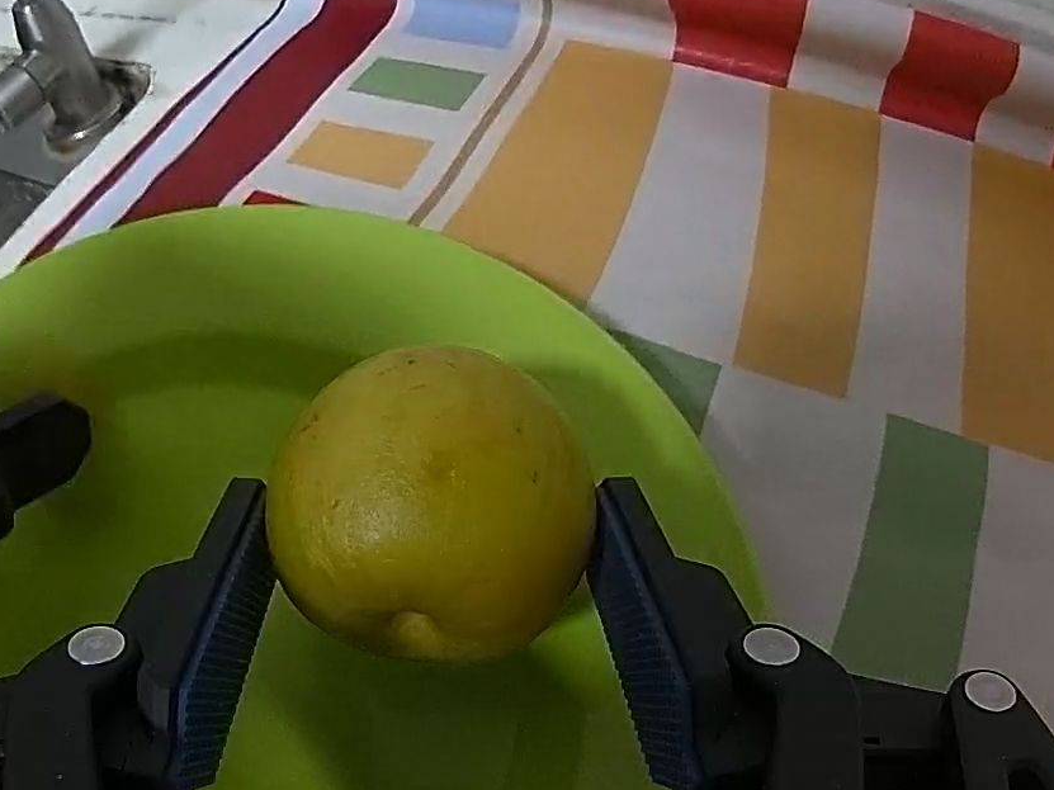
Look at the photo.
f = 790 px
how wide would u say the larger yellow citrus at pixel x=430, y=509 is 4.5 centimeters.
